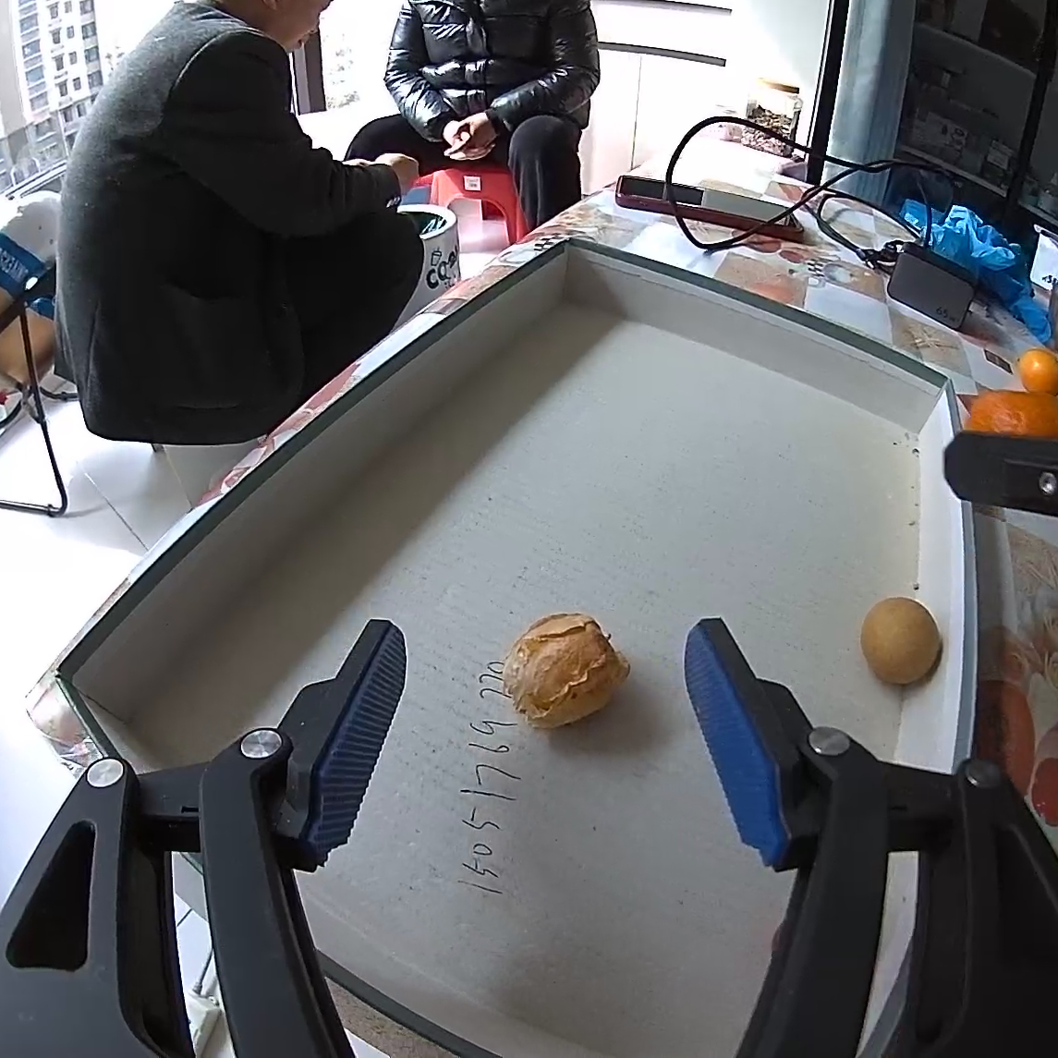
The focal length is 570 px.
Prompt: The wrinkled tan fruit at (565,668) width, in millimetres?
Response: 29

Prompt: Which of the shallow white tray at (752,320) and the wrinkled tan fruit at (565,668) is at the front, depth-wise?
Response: wrinkled tan fruit

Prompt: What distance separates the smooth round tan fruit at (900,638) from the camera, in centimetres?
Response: 13.5

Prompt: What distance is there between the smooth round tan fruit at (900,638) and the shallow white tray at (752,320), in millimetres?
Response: 168

